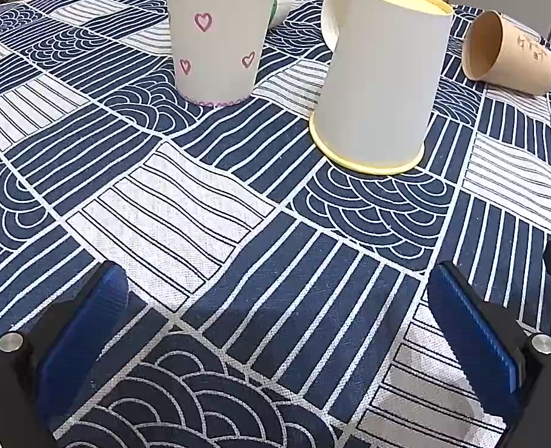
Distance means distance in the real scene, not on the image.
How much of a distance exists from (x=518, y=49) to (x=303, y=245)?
0.874ft

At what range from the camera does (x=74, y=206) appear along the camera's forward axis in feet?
0.53

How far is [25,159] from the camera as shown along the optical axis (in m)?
0.17

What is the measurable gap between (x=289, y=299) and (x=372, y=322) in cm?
3.4

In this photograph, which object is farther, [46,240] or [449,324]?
[46,240]

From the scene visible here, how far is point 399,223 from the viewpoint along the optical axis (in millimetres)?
175

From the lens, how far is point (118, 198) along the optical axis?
167mm

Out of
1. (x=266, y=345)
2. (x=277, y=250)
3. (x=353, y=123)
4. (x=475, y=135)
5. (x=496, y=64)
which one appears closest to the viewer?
(x=266, y=345)

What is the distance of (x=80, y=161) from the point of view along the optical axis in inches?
7.05

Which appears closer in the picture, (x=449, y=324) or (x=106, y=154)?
(x=449, y=324)

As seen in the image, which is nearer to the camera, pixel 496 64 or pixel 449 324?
pixel 449 324

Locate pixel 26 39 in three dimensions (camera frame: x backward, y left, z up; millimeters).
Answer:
(-277, 253, 172)

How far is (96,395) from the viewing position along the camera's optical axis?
0.11m

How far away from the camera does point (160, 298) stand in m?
0.14

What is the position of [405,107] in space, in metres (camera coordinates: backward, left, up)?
(-0.172, -0.066, 0.057)

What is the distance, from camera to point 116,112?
0.21m

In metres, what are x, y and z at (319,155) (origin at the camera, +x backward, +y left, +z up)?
(-0.202, -0.024, 0.038)

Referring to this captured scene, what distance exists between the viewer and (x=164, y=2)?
351 millimetres

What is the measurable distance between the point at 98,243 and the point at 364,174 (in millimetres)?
138

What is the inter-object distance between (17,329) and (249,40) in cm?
18.8

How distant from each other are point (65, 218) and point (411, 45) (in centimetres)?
18.0

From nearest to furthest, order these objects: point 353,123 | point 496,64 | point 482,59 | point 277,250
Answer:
1. point 277,250
2. point 353,123
3. point 496,64
4. point 482,59

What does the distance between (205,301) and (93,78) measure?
196mm
